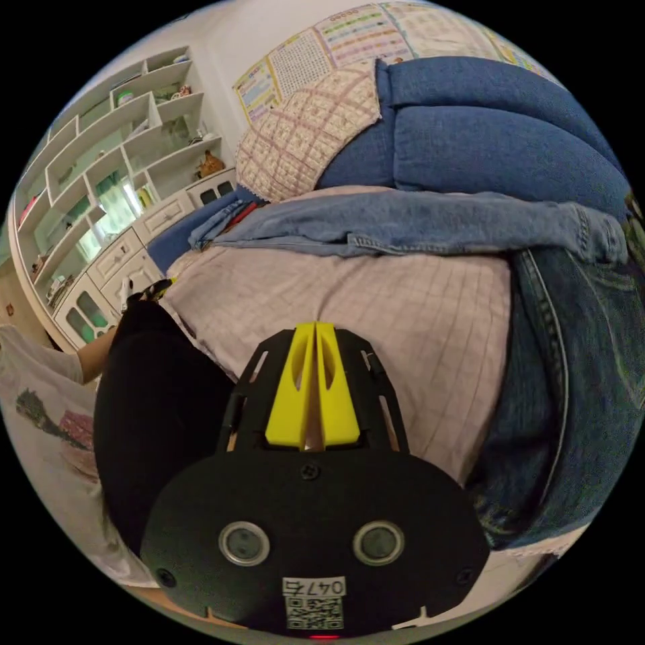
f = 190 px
### Please determine whether the spot at pixel 471,279 is closer to the camera than the spot at pixel 338,488. (Y/N)
N.

### Depth of the spot at pixel 308,167 from the viewer? Answer in mm. Reply in plain English.
It's 842 mm away.

### what depth is the spot at pixel 439,244 at
Answer in mm. Reply in plain English.
Close to 283 mm.

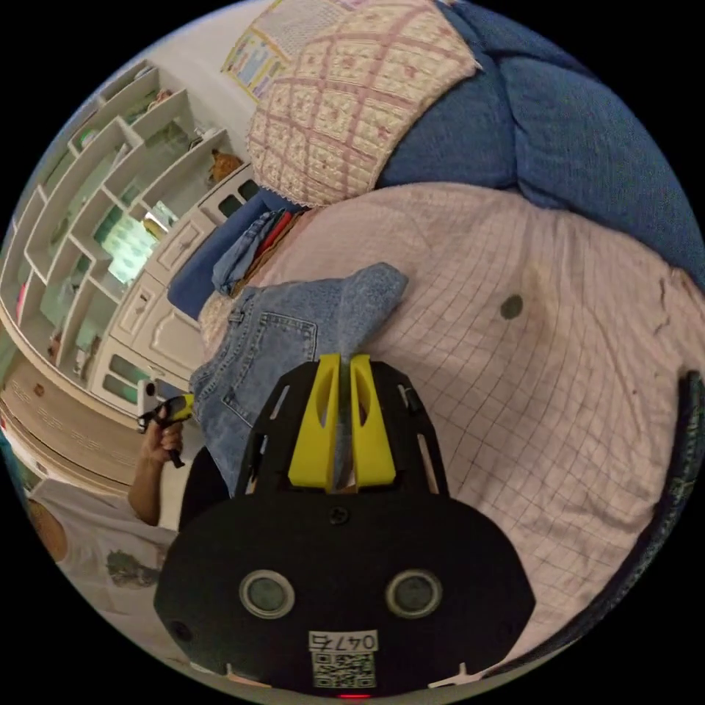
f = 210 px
### Please determine whether the spot at pixel 265,203 is closer to the camera than the spot at pixel 276,277. (Y/N)
N.

### Depth of the spot at pixel 335,204 from the viewer? Answer in mm. Reply in plain English.
It's 741 mm away.

### what depth is the spot at pixel 395,222 at
Answer in mm. Reply in plain English.
Close to 500 mm.

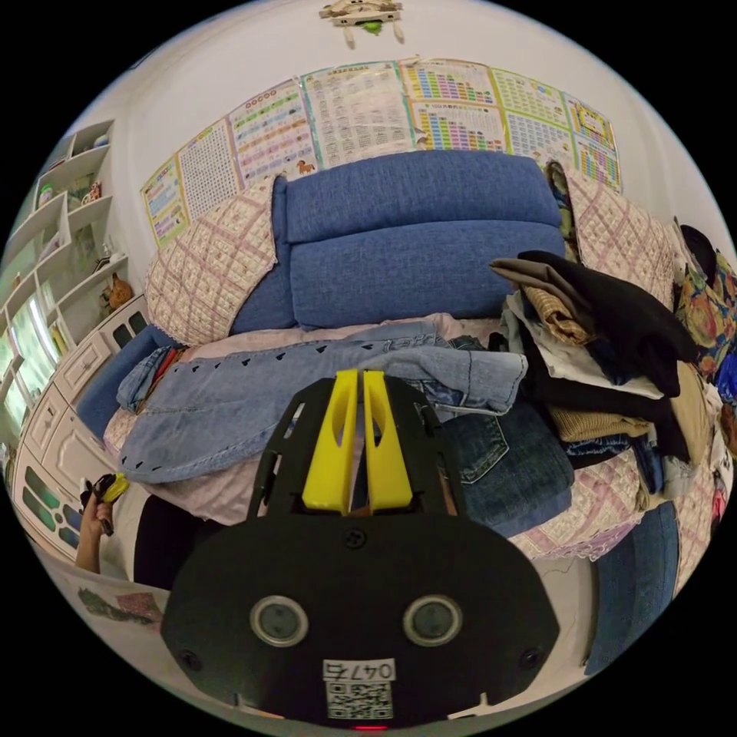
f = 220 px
### Please determine whether the spot at pixel 279,222 is closer to the camera than the spot at pixel 484,454. (Y/N)
N.

### Depth of the spot at pixel 481,437 from the viewer? Answer in mm. Reply in plain English.
It's 455 mm away.

### what depth is the spot at pixel 460,447 at
Answer in mm. Reply in plain English.
Close to 466 mm.

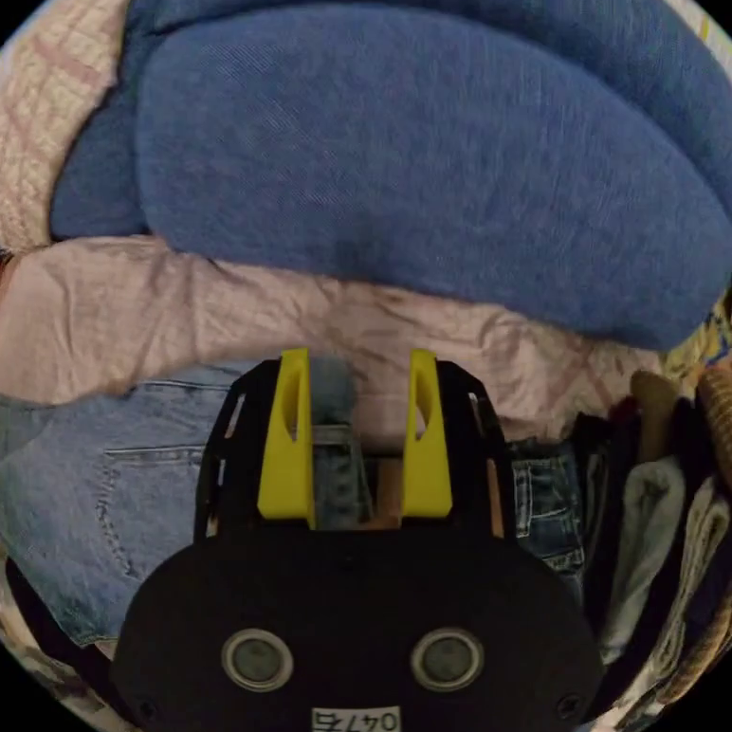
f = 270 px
### Depth of the spot at pixel 139,367 from the viewer? Answer in mm. Reply in plain English.
It's 318 mm away.

### what depth is the spot at pixel 285,340 at
Answer in mm. Reply in plain English.
Close to 349 mm.

